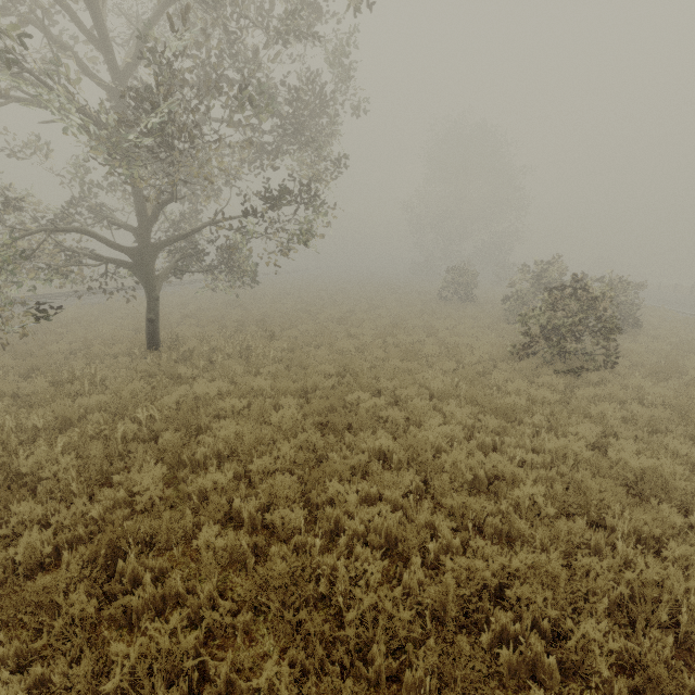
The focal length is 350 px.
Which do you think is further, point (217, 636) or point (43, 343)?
point (43, 343)

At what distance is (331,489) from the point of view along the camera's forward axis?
5.03 m

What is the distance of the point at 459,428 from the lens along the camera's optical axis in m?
7.03

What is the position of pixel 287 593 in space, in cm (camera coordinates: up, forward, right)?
(-259, 366, -64)

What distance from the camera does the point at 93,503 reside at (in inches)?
212

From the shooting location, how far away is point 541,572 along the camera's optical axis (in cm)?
377

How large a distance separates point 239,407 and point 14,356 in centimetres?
938

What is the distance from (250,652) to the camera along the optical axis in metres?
3.43

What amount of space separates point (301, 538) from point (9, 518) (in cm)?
398

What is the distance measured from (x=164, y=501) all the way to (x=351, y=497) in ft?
8.96

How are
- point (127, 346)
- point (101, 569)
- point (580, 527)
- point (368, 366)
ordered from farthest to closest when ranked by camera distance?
1. point (127, 346)
2. point (368, 366)
3. point (580, 527)
4. point (101, 569)

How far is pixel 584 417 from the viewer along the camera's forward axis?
8.12m

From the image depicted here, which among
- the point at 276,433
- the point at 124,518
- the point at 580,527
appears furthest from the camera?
the point at 276,433

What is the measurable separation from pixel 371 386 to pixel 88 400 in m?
6.60

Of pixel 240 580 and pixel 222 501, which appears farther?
pixel 222 501

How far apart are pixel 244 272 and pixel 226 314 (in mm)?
4851

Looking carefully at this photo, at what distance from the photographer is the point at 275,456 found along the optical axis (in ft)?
21.3

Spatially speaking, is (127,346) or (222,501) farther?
(127,346)

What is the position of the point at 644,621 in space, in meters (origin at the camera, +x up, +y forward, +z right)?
(-2.76, 3.50, 2.99)

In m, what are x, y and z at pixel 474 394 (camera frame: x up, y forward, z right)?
(-1.15, 8.45, 3.07)

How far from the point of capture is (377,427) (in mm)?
7496

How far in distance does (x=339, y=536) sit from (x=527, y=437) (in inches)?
163

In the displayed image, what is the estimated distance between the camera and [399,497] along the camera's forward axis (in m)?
5.17
